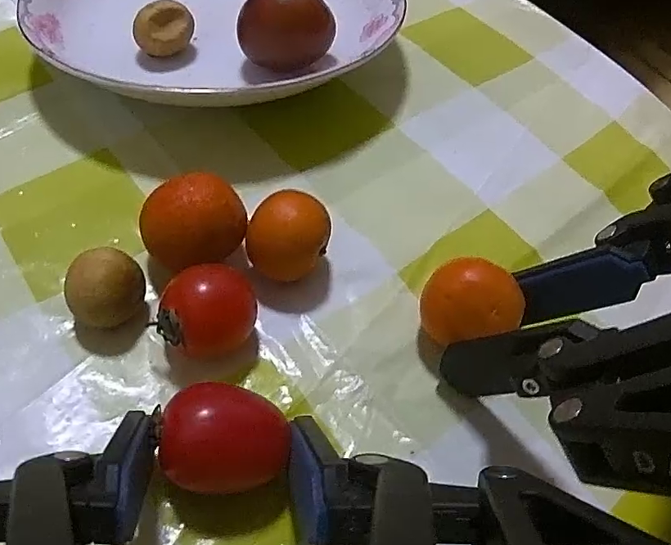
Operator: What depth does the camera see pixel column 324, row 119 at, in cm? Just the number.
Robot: 25.9
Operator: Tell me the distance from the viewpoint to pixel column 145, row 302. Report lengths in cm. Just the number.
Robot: 19.3
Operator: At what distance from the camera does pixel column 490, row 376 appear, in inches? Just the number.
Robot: 6.7
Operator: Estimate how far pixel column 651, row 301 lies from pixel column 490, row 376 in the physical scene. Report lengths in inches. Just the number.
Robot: 4.2
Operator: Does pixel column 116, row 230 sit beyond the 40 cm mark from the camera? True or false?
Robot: False.
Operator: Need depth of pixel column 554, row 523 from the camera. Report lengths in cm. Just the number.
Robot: 8.7
